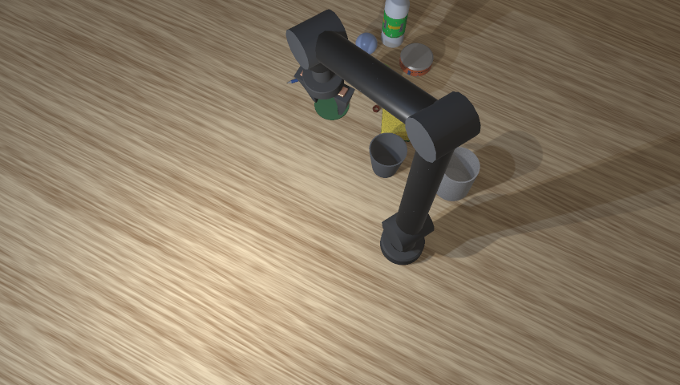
Input: Less than 100 centimeters between the lens and the can at (416, 59)? Answer in JSON.
Output: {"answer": false}
Input: Less than 200 centimeters between the lens and the ball at (366, 42)? Answer in JSON.
Output: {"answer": true}
Input: Less than 200 centimeters between the lens and the cup at (386, 154)? Answer in JSON.
Output: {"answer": true}
Input: Less than 330 centimeters between the lens and the spot at pixel (483, 4)? Answer in JSON.
Output: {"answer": true}
Input: Less than 100 centimeters between the lens and the mug at (459, 172)? Answer in JSON.
Output: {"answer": false}
